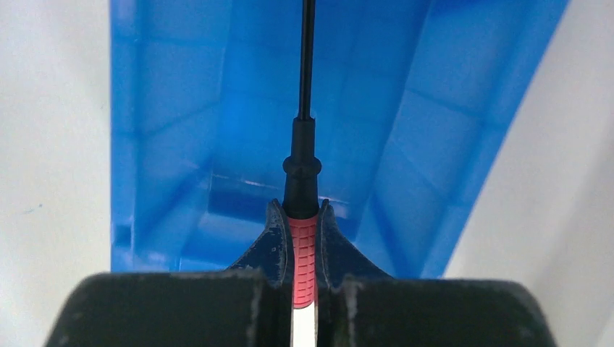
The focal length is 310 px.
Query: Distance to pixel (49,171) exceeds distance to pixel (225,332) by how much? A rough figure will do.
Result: 21 cm
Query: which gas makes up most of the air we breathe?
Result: nitrogen
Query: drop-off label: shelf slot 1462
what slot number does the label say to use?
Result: slot 1462
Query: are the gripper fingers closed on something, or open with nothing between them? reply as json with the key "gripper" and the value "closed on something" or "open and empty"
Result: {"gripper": "closed on something"}
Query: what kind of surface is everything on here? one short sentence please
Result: it's a plain white or pale surface.
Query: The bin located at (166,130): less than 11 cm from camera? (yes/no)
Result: no
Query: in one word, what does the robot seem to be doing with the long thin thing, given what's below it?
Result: placing
